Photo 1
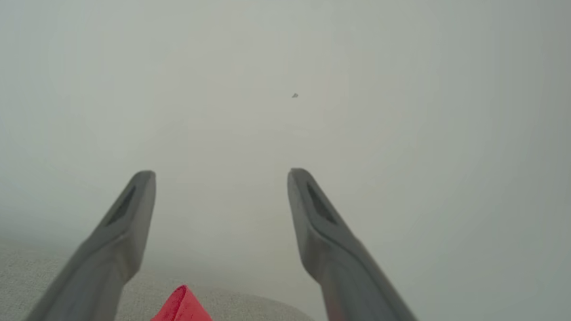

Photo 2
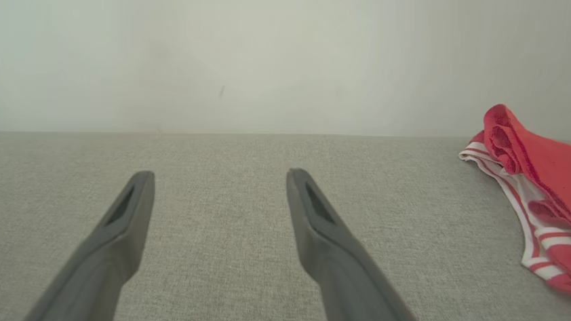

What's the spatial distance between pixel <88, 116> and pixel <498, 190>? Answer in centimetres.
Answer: 58.0 cm.
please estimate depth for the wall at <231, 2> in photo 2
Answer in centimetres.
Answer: 45.2 cm.
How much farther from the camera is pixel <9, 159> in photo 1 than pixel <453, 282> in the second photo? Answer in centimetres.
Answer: 13.2 cm.
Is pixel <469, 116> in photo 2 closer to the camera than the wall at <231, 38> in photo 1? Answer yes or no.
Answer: No.
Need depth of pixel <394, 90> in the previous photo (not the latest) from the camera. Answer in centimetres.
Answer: 41.1 cm.
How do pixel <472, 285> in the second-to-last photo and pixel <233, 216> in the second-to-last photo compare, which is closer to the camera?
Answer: Pixel <233, 216> in the second-to-last photo.
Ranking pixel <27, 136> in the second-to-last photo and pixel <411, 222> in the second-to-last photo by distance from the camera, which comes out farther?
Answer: Pixel <411, 222> in the second-to-last photo.
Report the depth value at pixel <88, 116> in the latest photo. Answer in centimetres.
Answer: 53.5 cm.
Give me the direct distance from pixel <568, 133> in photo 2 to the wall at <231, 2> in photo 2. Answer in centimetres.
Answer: 52.5 cm.
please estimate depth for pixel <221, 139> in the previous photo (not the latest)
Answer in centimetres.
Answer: 38.9 cm.
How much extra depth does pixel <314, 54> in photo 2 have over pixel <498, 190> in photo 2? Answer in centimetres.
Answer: 19.1 cm.
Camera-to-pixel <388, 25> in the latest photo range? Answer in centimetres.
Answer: 46.8 cm.
